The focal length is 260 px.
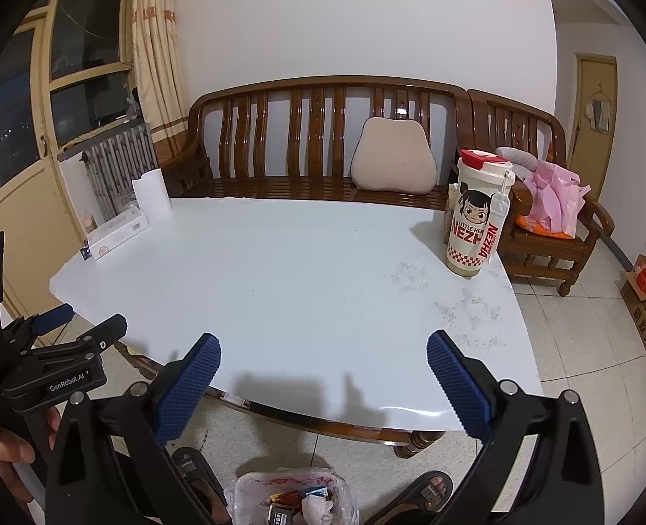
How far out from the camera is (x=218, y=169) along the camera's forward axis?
153.5cm

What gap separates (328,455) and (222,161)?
1.608 metres

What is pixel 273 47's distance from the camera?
1.081 metres

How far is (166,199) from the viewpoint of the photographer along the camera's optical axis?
0.624 m

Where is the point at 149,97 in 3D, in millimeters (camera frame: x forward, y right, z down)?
(1010, -1009, -954)

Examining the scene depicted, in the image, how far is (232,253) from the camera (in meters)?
0.465

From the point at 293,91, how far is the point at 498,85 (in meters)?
1.196

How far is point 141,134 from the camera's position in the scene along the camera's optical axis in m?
1.062

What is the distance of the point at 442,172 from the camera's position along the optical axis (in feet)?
4.298

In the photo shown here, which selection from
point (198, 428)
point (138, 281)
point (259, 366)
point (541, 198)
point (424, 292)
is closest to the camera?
point (259, 366)

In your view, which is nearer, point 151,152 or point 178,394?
point 178,394

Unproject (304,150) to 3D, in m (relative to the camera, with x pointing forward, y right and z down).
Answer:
(1.355, -0.104, -0.629)

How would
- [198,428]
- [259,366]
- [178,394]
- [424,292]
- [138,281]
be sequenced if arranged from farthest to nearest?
[198,428] > [138,281] > [424,292] > [259,366] > [178,394]

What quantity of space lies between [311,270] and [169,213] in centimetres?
49.7

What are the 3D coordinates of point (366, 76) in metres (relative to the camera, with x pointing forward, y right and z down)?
(1.115, 0.233, -1.003)

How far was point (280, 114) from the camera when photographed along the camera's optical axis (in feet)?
4.364

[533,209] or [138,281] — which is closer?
[138,281]

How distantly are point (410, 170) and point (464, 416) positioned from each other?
120.0cm

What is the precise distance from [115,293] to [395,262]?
53.2 cm

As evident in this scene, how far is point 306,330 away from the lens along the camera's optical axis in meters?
0.321

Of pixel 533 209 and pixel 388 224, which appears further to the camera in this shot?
pixel 533 209

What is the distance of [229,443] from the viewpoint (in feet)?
1.967

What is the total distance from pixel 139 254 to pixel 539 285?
168.8 cm
